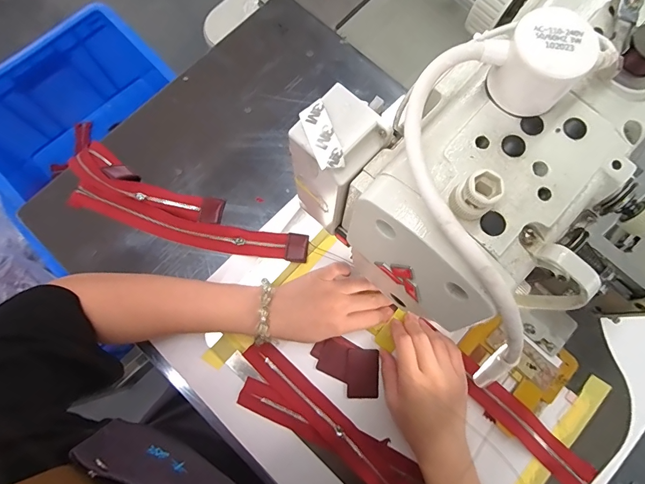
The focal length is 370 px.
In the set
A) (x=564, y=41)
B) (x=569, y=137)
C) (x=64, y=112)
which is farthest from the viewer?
(x=64, y=112)

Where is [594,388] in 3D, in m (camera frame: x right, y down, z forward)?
(0.305, 0.164, 0.413)

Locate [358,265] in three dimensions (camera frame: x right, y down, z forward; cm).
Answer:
(3.7, 2.4, 38.6)

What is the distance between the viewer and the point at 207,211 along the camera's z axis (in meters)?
0.455

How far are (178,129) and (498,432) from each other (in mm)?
515

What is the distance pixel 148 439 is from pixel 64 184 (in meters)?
0.323

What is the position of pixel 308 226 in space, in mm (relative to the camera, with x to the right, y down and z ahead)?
(-18, -19, 457)

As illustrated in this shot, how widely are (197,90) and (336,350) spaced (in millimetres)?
367

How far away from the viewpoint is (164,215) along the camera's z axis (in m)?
0.456

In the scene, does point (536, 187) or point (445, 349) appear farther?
point (445, 349)

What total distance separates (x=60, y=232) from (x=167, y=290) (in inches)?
7.50

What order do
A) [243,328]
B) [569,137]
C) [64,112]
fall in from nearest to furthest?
[569,137] → [243,328] → [64,112]

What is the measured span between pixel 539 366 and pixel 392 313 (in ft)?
0.568

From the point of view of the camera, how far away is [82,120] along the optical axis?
0.898 metres

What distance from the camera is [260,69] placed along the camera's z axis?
485 millimetres

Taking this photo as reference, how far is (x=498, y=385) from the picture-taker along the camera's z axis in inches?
16.20

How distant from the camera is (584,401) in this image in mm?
410

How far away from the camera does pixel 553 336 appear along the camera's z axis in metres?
0.415

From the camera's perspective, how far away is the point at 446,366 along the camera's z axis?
0.366m

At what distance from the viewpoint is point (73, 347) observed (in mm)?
302

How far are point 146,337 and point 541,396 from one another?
1.387 feet

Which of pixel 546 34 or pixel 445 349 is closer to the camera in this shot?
pixel 546 34

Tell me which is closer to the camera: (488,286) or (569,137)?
(488,286)
